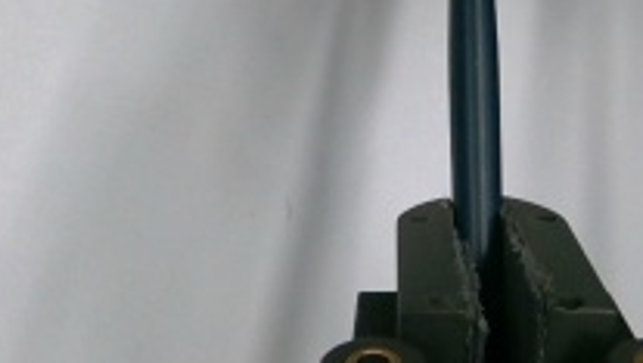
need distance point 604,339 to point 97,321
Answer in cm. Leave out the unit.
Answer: 16.6
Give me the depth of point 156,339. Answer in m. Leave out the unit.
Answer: 0.202
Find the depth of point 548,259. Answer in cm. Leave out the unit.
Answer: 8.6
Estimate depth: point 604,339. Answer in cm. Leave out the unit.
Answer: 7.4
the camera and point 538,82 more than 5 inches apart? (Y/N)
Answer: Y
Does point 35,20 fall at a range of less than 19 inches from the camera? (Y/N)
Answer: Y
